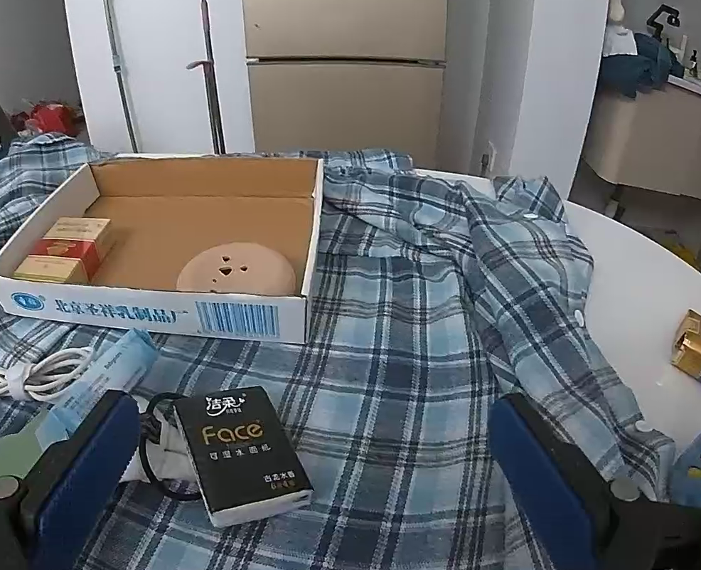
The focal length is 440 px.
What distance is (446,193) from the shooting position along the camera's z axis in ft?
1.179

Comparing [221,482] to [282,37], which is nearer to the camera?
[221,482]

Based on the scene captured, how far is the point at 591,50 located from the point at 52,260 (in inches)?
53.17

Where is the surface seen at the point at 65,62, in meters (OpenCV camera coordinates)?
(-2.247, -1.784, 2.620)

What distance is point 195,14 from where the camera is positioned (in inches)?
52.84

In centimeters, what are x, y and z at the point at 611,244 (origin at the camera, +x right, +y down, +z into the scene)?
(26.0, -3.7, 37.6)

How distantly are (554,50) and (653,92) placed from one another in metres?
0.358

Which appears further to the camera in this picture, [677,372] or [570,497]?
[677,372]

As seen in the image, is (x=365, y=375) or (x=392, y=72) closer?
(x=365, y=375)

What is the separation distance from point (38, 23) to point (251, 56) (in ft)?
8.869

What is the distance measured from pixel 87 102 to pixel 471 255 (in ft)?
6.324

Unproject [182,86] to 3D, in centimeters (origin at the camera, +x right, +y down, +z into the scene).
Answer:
(-66.4, -79.9, 153.5)

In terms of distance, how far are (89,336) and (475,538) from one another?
0.864 ft

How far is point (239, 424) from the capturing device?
19.2 cm

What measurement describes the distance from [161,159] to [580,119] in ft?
4.050

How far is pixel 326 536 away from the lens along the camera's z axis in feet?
0.575

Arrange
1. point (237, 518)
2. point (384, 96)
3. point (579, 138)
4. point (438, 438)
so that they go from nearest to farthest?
1. point (237, 518)
2. point (438, 438)
3. point (384, 96)
4. point (579, 138)

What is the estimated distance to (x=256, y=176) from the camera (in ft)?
1.267

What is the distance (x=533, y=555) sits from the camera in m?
0.149

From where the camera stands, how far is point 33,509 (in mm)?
59

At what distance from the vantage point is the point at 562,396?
19.6 centimetres

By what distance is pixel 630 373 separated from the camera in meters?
0.256

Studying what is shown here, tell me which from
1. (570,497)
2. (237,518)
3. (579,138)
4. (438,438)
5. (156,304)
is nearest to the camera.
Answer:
(570,497)
